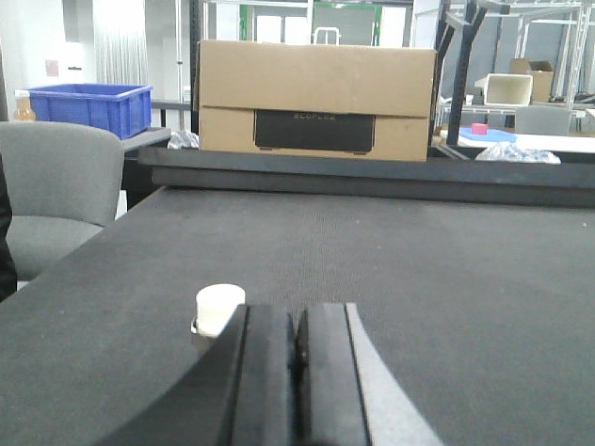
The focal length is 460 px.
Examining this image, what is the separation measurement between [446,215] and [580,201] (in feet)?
0.988

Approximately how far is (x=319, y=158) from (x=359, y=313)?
18.16 inches

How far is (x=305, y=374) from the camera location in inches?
3.32

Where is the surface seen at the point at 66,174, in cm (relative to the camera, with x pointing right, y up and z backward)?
(-56.5, 11.9, -112.9)

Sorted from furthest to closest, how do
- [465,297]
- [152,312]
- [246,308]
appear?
[465,297] > [152,312] > [246,308]

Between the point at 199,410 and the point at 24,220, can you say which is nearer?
the point at 199,410

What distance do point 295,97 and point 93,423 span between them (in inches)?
27.20

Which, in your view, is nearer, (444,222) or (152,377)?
(152,377)

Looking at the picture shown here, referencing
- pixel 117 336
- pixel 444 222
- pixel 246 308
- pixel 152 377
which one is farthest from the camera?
pixel 444 222

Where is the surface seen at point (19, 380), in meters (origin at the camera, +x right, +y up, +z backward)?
(-0.220, -0.125, -0.371)

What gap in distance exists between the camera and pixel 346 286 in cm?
54.6

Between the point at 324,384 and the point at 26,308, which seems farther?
the point at 26,308

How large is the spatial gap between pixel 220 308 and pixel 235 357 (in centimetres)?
22.4

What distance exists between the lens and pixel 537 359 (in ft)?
1.404

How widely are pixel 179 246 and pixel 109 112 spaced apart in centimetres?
97.1

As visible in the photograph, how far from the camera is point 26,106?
4.560ft

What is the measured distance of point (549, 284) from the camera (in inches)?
22.81

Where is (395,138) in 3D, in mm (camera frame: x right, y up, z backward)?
(193, 165, -909)

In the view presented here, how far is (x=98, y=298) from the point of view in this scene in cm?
49.9

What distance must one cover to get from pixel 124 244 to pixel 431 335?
16.89 inches

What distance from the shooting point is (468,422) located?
1.144 feet

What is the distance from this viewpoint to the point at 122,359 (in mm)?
400

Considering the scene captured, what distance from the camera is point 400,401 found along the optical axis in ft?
0.259
